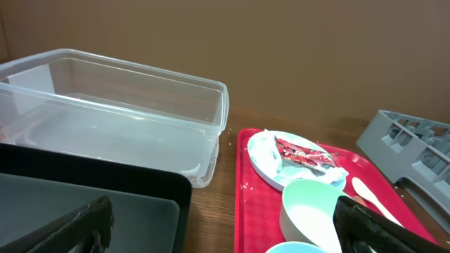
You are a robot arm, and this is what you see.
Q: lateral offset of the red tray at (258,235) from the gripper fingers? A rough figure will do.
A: Probably 0.04 m to the right.
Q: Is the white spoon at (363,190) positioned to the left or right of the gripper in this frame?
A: From what I can see, right.
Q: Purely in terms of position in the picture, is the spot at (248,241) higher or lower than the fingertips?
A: The spot at (248,241) is lower in the picture.
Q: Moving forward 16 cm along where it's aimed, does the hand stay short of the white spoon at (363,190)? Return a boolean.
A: true
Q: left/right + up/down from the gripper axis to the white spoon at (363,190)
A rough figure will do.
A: It's 0.25 m to the right and 0.21 m down.
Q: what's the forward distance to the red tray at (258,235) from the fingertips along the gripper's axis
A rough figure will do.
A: It's 0.13 m.
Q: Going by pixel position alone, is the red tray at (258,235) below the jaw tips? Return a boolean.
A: True.
